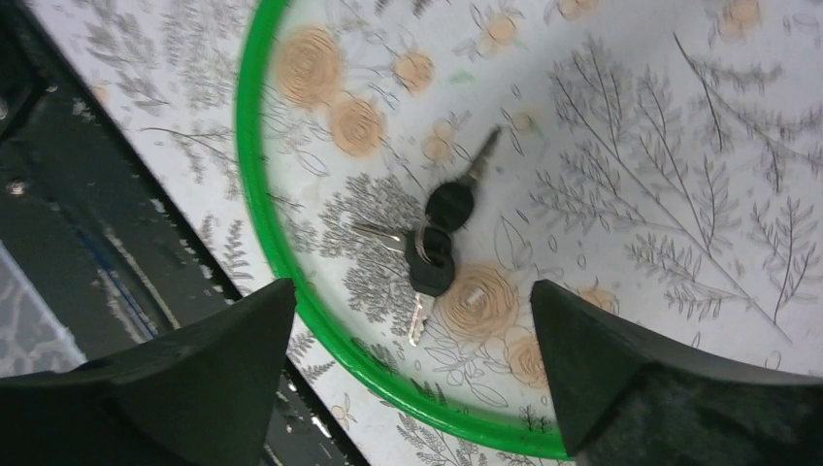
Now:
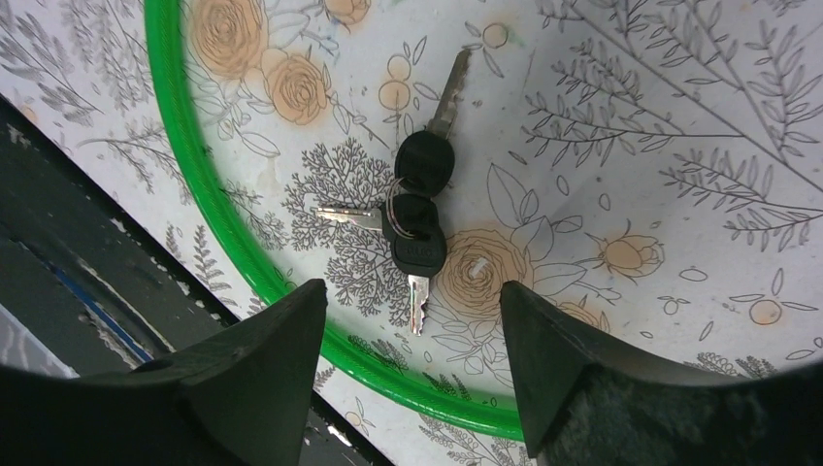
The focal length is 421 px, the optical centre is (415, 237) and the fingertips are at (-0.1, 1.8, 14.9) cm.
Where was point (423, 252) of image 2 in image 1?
[435, 276]
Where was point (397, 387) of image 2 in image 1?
[388, 387]
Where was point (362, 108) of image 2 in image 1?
[407, 153]
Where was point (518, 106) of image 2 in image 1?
[530, 177]
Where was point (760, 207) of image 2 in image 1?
[690, 284]
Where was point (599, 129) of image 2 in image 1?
[586, 206]
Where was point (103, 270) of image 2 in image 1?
[129, 242]
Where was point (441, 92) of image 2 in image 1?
[473, 155]
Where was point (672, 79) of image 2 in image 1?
[642, 181]
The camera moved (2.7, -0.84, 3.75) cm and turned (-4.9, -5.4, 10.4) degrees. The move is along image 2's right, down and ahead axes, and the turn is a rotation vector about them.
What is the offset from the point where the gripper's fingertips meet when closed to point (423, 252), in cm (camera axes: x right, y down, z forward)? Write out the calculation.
In image 1: (435, 276)
Lens distortion: small
Corrected for the turn = (435, 276) rotated by (4.9, 5.4, -10.4) degrees = (478, 232)
Shift in x = 478 - 423 = 55 px
Pixels from centre = 478 - 415 = 63 px
Depth = (focal length * move right - pixels from centre * move ahead) / shift = (421 * 2.7 - 63 * 3.75) / 55 = (1136.7 - 236.25) / 55 = 900.45 / 55 = 16.4 cm
Right of the camera = (x - centre x) * depth / focal length = (423 - 415) * 16.4 / 421 = 0.3 cm
Down from the camera = (y - centre y) * depth / focal length = (252 - 237) * 16.4 / 421 = 0.6 cm
From the fingertips = (right, down, depth) - fingertips = (0.3, 0.6, 16.4) - (-0.1, 1.8, 14.9) = (0.4, -1.2, 1.5) cm
Is that point where the fingertips would close? no
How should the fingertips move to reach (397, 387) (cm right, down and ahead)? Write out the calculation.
In image 1: (388, 387)
Lens distortion: small
Corrected for the turn = (388, 387) rotated by (4.9, 5.4, -10.4) degrees = (451, 347)
Shift in x = 451 - 397 = 54 px
Pixels from centre = 451 - 415 = 36 px
Depth = (focal length * move right - pixels from centre * move ahead) / shift = (421 * 2.7 - 36 * 3.75) / 54 = (1136.7 - 135) / 54 = 1001.7 / 54 = 18.6 cm
Right of the camera = (x - centre x) * depth / focal length = (397 - 415) * 18.6 / 421 = -0.8 cm
Down from the camera = (y - centre y) * depth / focal length = (387 - 237) * 18.6 / 421 = 6.6 cm
From the fingertips = (right, down, depth) - fingertips = (-0.8, 6.6, 18.6) - (-0.1, 1.8, 14.9) = (-0.7, 4.8, 3.7) cm
Is that point where the fingertips would close? no
